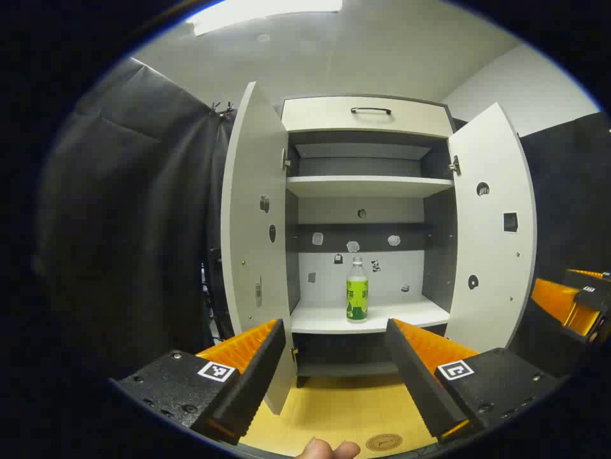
the bottle at (357,290) distance from viewpoint - 492 mm
depth to the cabinet at (367,115) - 459 mm
viewer distance to pixel (449,224) - 484 mm
depth reading for pixel (266,139) - 355 mm
dist the bottle at (357,290) to the cabinet at (367,115) - 540 mm
depth at pixel (339,295) - 719 mm
pixel (308,215) camera distance - 747 mm
distance camera to pixel (466,187) - 368 mm
